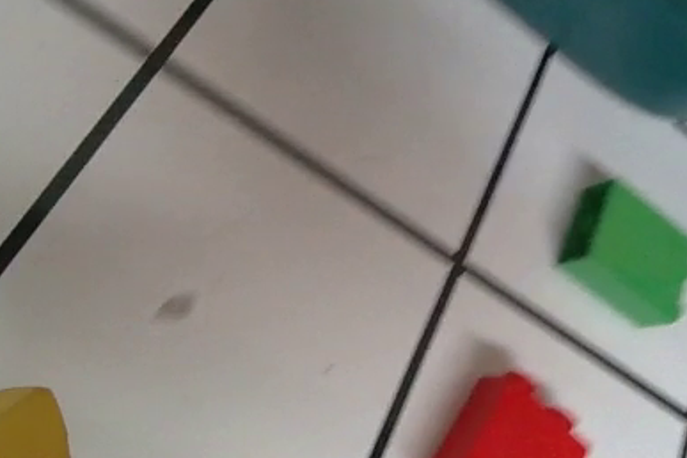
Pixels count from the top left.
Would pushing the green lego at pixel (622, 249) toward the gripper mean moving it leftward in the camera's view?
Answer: yes
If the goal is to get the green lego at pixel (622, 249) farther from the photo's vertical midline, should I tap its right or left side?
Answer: left
